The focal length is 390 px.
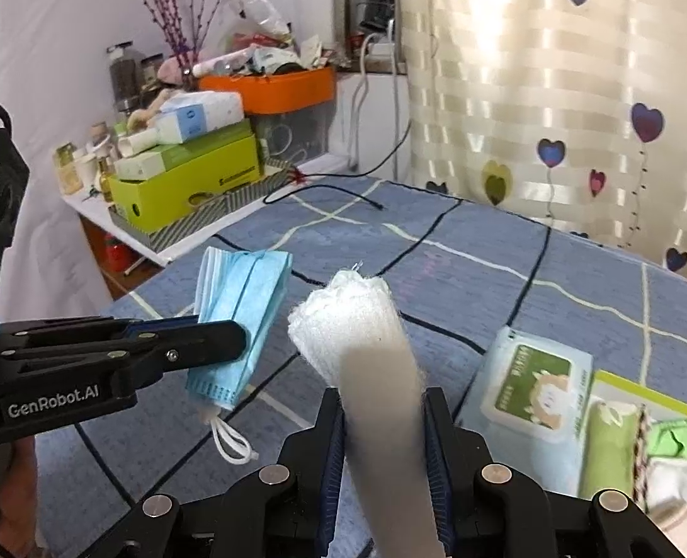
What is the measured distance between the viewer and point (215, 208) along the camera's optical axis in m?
0.63

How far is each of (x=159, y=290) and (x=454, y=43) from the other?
59.0 cm

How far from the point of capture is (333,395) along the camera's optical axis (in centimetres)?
11.2

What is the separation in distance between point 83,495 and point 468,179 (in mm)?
707

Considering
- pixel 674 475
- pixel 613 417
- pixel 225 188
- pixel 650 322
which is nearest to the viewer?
pixel 674 475

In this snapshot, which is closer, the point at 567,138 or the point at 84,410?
the point at 84,410

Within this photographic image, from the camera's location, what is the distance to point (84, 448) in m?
0.29

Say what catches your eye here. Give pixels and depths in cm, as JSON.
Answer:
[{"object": "orange bin", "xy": [281, 92], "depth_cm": 68.1}, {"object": "white side table", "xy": [179, 246], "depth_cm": 58.3}, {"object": "cream curtain", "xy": [602, 80], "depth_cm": 44.1}, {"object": "lime green box", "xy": [186, 181], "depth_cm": 63.3}, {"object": "rolled white towel", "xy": [375, 376], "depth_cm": 10.8}]

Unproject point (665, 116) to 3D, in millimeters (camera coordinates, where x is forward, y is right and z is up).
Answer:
(403, 485, 264)

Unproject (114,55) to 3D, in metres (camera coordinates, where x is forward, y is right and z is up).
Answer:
(0.847, -0.680, 0.655)

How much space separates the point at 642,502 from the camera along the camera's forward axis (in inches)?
6.99

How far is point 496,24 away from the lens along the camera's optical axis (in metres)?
0.48

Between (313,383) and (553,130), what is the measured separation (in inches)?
19.69

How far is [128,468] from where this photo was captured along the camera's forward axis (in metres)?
0.28

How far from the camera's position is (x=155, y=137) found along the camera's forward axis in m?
0.61

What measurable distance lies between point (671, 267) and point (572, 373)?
1.477 feet

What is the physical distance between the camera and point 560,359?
268 mm

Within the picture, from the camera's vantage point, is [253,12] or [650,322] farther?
[253,12]
